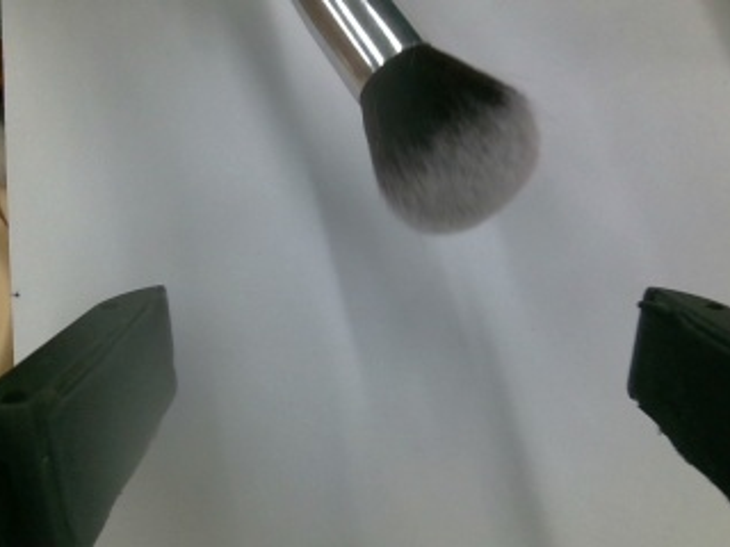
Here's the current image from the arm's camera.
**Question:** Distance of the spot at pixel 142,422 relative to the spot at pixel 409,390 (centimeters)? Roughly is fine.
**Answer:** around 10 centimeters

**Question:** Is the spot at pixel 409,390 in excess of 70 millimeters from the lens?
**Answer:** yes

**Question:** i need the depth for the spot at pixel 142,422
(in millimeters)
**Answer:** around 78 millimeters

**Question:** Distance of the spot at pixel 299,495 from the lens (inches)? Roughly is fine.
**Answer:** around 6 inches

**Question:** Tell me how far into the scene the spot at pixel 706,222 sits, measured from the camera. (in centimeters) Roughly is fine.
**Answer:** around 17 centimeters

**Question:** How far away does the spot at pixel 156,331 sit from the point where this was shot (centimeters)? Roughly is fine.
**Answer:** around 8 centimeters

